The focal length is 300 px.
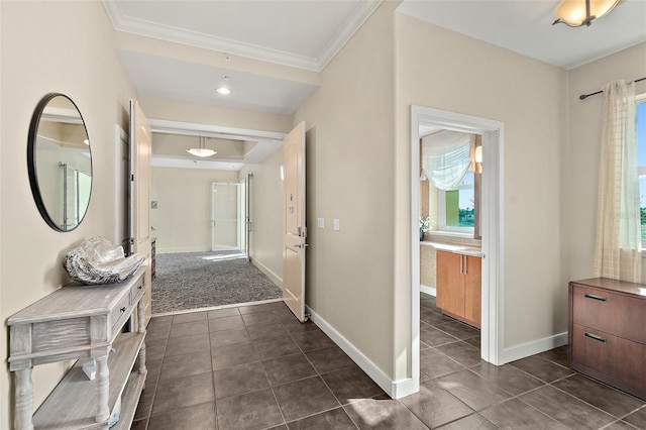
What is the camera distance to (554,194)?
287cm

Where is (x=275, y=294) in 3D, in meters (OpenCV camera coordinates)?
(-0.75, 1.25, 4.69)

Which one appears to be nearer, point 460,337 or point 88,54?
point 88,54

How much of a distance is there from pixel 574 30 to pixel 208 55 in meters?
3.06

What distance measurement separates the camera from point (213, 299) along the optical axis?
4387mm

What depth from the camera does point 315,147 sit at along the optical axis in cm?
346

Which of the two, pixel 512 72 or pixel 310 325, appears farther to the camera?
pixel 310 325

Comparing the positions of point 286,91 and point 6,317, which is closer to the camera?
point 6,317

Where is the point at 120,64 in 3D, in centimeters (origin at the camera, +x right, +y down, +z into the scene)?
(-184, -137, 272)

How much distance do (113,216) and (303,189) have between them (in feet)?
5.98

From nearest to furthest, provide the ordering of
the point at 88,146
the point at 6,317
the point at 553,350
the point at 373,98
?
the point at 6,317 → the point at 88,146 → the point at 373,98 → the point at 553,350

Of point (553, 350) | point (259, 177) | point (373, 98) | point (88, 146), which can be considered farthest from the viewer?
point (259, 177)

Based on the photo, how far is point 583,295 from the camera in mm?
2443

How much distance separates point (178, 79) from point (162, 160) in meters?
5.53

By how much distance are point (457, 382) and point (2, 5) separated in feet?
10.8

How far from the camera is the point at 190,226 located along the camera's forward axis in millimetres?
9344

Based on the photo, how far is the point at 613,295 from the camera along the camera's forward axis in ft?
7.44

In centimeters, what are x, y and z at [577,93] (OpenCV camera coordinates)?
(244, -116, 286)

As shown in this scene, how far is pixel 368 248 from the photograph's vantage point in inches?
95.7

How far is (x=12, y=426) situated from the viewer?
116 centimetres

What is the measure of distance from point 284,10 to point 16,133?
1.94m

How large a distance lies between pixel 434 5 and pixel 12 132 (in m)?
2.42

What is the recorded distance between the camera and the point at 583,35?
7.85 feet
